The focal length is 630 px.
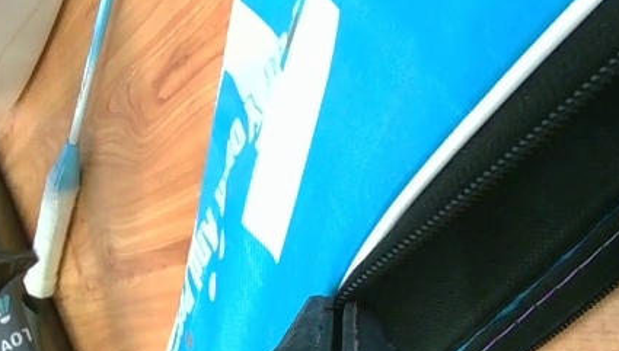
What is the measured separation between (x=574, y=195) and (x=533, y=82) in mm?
36

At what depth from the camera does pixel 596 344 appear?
0.16 meters

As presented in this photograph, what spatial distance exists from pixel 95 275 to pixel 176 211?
0.602ft

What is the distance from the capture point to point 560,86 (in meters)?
0.12

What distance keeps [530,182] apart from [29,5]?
0.41m

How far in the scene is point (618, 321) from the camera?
157 mm

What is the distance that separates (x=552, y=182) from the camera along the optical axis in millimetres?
142

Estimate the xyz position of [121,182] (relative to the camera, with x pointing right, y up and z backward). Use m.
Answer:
(-0.129, -0.006, -0.438)

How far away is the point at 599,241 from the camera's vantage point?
143 millimetres

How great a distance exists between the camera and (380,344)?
0.348 feet

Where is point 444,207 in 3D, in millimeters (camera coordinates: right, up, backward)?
(28, -7, -127)

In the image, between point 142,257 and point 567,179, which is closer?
point 567,179

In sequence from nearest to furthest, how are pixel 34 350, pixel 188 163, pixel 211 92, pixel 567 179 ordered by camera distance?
1. pixel 567 179
2. pixel 211 92
3. pixel 188 163
4. pixel 34 350

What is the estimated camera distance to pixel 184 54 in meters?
0.34

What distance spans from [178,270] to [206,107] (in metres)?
0.11

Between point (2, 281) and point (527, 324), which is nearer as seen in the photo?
point (527, 324)

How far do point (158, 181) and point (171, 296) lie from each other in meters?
0.07

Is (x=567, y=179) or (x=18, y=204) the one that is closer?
(x=567, y=179)

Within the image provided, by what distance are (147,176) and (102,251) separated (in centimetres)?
12.1

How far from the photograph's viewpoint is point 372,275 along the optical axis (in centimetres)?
13.5

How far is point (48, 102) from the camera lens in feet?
1.83

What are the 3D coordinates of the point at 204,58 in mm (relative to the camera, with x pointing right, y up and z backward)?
(-52, 57, -323)

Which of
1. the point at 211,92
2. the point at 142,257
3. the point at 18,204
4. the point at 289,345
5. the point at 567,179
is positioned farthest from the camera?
the point at 18,204
